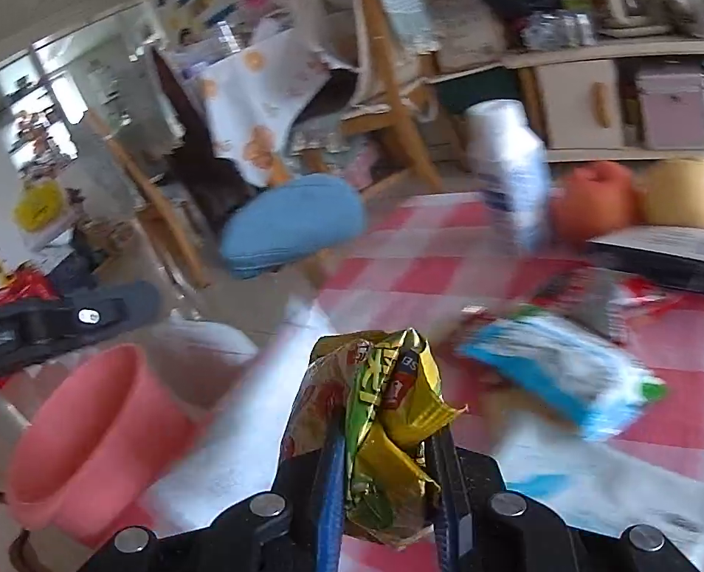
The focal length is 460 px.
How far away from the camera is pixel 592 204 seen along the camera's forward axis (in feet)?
1.028

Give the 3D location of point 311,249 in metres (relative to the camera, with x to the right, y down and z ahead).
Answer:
(-0.073, -0.066, 0.805)

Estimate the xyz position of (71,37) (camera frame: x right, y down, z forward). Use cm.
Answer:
(-282.8, -246.6, 334.3)

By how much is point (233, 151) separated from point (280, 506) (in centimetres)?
138.0

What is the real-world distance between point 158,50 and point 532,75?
1.156 m

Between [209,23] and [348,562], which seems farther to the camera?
[209,23]

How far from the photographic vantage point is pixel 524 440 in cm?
20.9

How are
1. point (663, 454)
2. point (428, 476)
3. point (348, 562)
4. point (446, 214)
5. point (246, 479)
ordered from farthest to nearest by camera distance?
point (446, 214) → point (246, 479) → point (348, 562) → point (663, 454) → point (428, 476)

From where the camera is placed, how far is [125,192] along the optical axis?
1.634 meters

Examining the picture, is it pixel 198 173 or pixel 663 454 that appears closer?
pixel 663 454

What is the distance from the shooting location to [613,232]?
1.021ft

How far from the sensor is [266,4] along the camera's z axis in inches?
53.00

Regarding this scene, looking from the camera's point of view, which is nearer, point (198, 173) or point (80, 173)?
point (198, 173)

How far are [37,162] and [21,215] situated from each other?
0.891 meters

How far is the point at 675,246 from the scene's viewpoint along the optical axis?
23.4 centimetres

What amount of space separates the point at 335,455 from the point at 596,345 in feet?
0.626

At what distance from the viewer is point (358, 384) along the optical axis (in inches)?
4.61

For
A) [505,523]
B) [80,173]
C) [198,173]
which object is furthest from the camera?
[80,173]

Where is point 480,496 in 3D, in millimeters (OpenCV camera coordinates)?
(24, 41, 78)

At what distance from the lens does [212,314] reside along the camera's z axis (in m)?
1.660

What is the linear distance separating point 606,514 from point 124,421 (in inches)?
13.60

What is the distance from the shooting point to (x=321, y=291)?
47.4cm

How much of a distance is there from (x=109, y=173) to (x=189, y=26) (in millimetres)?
1237
